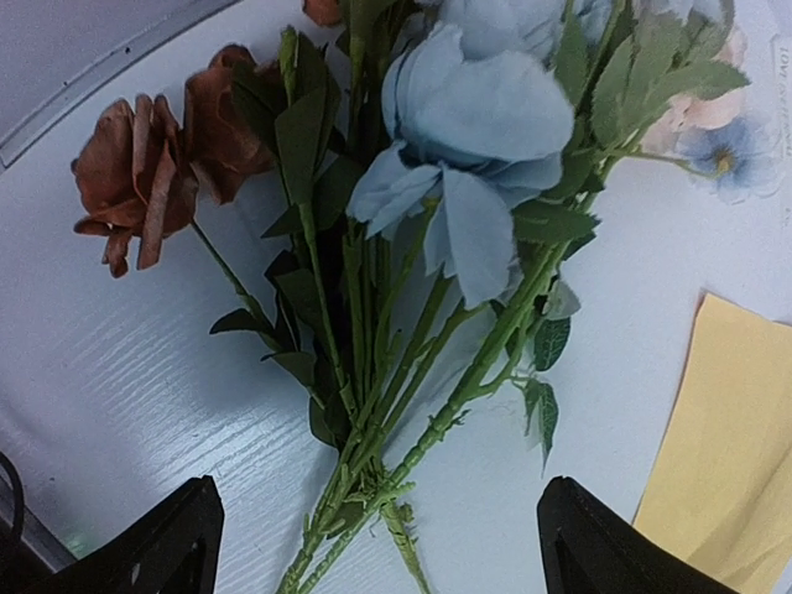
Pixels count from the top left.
Q: Estimate how far the paper at (715, 506) sits to the left or right of the gripper tips. Answer in mm.
A: Right by 280 mm.
Q: Relative to the hand, does the large pale blue bloom at (479, 129) fall on the left or right?
A: Right.
Q: how far ahead along the gripper direction is the paper at (715, 506)
Answer in mm.
A: 83 mm.
